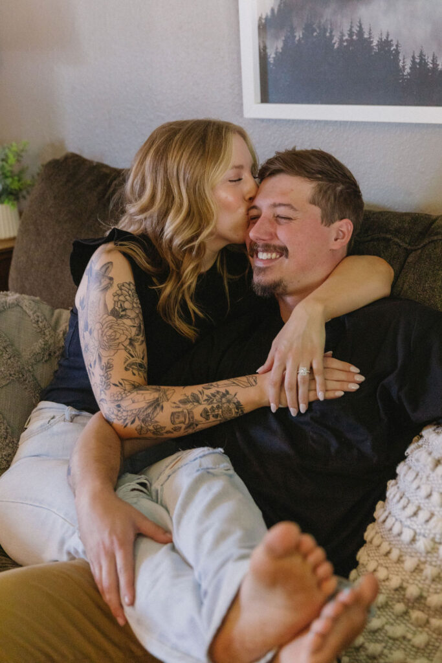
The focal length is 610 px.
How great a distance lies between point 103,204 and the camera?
6.61 feet

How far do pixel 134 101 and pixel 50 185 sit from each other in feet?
1.58

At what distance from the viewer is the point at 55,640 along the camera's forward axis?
1.08 metres

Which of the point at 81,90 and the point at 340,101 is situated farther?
the point at 81,90

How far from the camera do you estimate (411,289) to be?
4.91 feet

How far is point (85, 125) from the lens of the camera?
2486 mm

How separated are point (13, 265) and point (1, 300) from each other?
419 mm

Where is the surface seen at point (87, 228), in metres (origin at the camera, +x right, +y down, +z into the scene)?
(-0.44, -0.34, 2.00)

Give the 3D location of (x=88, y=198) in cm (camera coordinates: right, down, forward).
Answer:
(-44, -45, 205)

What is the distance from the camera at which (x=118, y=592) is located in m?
1.12

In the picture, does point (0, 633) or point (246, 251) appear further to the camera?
point (246, 251)

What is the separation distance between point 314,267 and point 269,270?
117 mm

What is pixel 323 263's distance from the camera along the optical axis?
1562 millimetres

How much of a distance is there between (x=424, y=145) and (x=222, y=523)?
1224 millimetres

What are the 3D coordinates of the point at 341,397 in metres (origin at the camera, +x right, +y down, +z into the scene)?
(0.26, 0.14, 1.32)

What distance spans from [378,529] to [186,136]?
1034 millimetres

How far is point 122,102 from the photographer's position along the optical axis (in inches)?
92.5

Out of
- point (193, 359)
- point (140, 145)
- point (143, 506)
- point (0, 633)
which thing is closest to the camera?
point (0, 633)

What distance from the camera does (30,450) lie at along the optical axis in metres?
1.54

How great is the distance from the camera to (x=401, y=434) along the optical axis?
4.32 feet

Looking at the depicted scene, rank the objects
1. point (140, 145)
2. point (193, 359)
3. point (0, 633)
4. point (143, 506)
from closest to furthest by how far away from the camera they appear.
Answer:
point (0, 633)
point (143, 506)
point (193, 359)
point (140, 145)

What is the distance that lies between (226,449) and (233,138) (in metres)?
0.78

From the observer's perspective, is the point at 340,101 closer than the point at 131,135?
Yes
